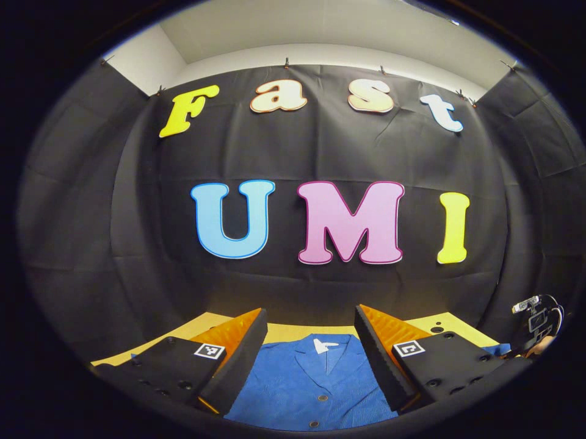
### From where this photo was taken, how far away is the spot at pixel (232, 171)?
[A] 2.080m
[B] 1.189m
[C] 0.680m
[C]

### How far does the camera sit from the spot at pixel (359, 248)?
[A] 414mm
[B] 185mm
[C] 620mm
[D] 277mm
[C]

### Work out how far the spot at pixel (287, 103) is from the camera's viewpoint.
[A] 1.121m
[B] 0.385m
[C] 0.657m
[C]

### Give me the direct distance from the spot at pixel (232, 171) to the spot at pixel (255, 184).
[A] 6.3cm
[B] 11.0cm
[B]

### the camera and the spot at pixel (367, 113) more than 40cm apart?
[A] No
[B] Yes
[B]

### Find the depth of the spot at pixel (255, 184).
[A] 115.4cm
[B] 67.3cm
[B]

